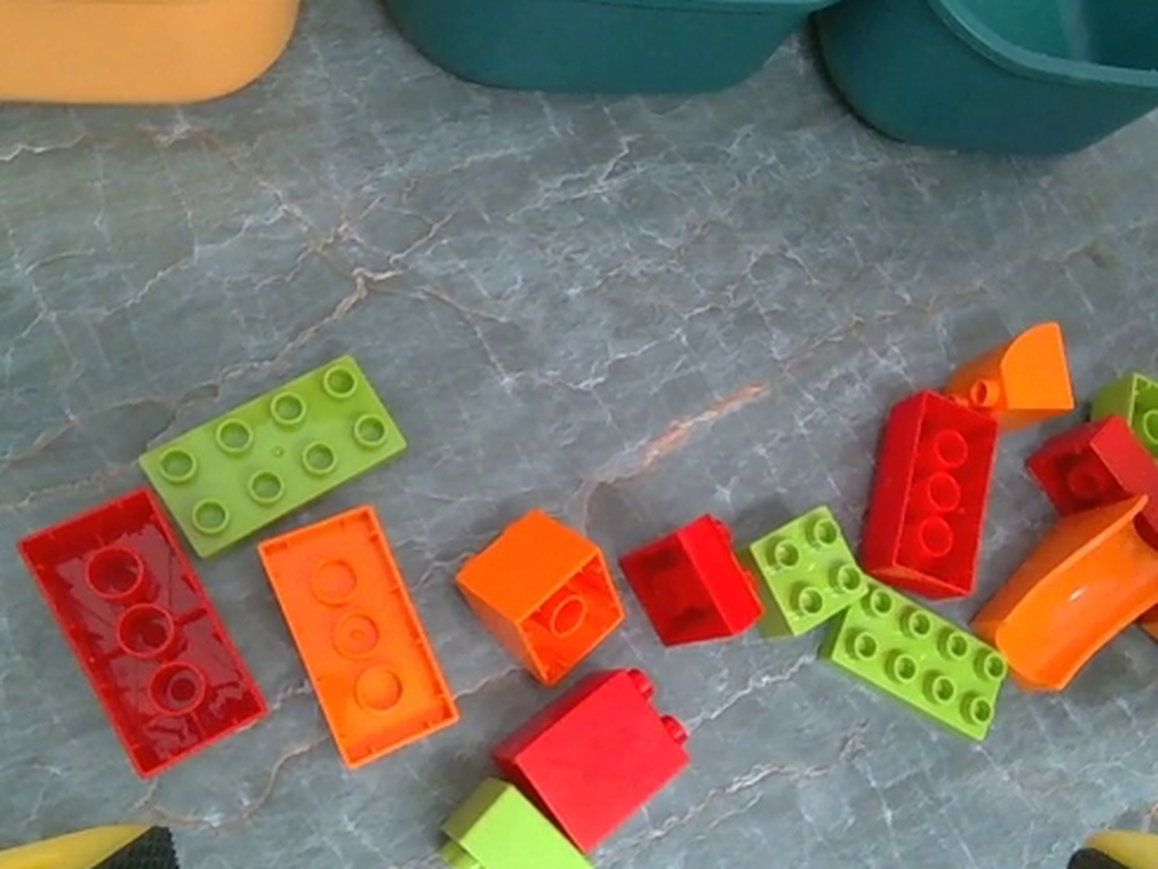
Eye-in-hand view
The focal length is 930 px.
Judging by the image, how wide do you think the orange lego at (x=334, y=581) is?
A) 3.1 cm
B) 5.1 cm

A)

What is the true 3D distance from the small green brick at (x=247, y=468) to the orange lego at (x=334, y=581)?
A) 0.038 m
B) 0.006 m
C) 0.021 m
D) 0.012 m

A)

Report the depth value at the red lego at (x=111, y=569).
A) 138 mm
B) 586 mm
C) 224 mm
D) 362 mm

C)

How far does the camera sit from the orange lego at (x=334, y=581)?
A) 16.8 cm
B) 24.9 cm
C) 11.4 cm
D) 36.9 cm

B)

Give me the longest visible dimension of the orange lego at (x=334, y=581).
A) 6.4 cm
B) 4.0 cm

A)

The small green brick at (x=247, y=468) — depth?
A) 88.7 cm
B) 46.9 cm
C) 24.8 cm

C)

